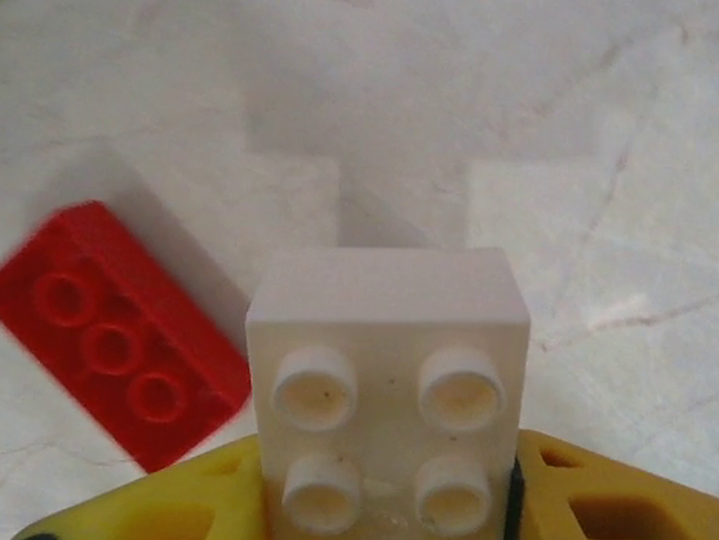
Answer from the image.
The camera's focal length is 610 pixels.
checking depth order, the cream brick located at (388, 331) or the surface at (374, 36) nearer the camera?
cream brick located at (388, 331)
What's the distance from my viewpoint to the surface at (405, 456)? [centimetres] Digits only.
7
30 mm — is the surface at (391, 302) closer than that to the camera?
No
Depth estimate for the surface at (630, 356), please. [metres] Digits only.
0.16
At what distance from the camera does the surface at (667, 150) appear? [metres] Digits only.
0.14
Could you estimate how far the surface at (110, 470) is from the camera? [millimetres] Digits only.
182
